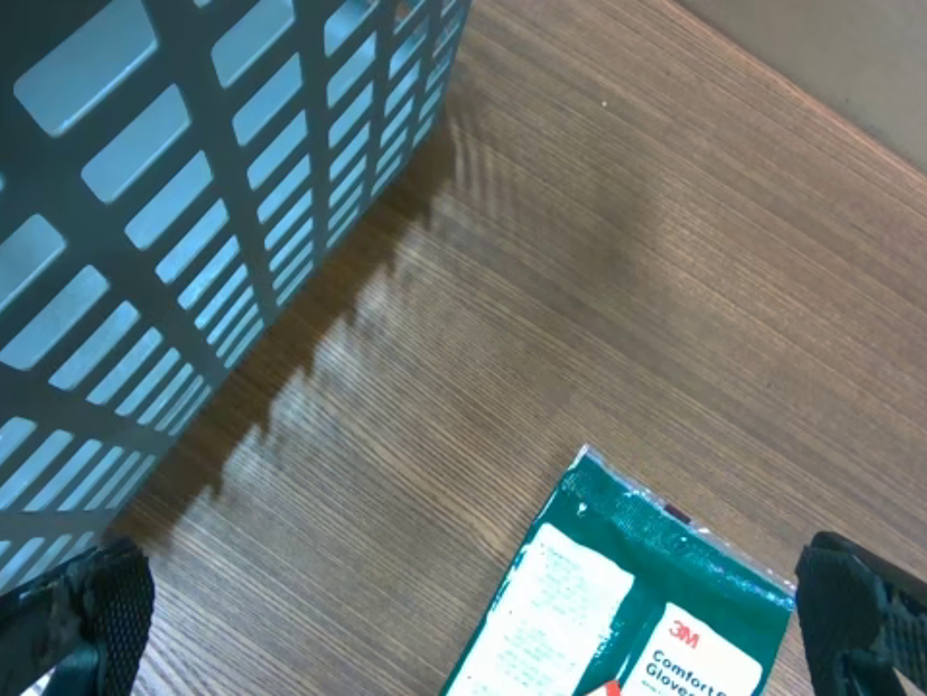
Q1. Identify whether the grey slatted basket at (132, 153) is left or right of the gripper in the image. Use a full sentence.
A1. Relative to the gripper, the grey slatted basket at (132, 153) is on the left.

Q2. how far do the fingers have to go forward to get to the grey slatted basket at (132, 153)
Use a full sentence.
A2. Along the tool axis, the grey slatted basket at (132, 153) sits beyond the tool tip by 61 millimetres.

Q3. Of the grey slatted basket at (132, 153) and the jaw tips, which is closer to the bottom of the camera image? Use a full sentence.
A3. The jaw tips are nearer the bottom of the camera image than the grey slatted basket at (132, 153).

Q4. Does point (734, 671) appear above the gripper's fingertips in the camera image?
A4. No.

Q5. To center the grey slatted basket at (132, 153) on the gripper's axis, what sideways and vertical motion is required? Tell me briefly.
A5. The gripper should go 71 millimetres left and 52 millimetres up.

